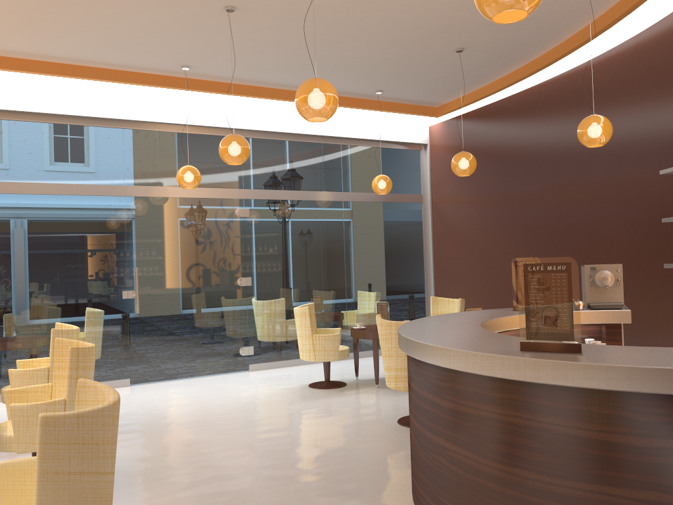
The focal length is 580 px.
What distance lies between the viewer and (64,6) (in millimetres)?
5448

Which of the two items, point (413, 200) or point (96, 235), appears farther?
point (413, 200)

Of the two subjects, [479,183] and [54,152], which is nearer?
[54,152]

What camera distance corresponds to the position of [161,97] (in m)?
7.87

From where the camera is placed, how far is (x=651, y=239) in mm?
5954

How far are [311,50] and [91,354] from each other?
430 centimetres

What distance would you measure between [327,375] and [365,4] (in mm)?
4259

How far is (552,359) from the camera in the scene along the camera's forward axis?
237 cm

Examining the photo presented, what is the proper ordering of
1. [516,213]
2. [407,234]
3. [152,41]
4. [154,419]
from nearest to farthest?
[154,419], [152,41], [516,213], [407,234]

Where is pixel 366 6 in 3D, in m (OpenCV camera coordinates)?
(0.29, -2.39, 5.65)

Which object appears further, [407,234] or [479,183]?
[407,234]

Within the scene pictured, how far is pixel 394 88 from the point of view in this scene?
837 centimetres

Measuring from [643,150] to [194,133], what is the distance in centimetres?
561

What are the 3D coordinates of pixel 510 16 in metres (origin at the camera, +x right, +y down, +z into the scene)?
(0.75, -1.01, 2.50)

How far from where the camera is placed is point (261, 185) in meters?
8.60

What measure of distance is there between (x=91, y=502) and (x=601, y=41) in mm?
6619

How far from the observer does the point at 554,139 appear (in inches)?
293

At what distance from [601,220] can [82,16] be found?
594cm

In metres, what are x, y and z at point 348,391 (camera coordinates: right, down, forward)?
(0.14, 1.65, 6.90)

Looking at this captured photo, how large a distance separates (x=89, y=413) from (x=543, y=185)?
6722 mm

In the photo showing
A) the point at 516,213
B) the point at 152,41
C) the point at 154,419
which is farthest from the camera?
the point at 516,213

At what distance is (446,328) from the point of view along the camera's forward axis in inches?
140

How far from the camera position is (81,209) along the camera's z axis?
7.44m
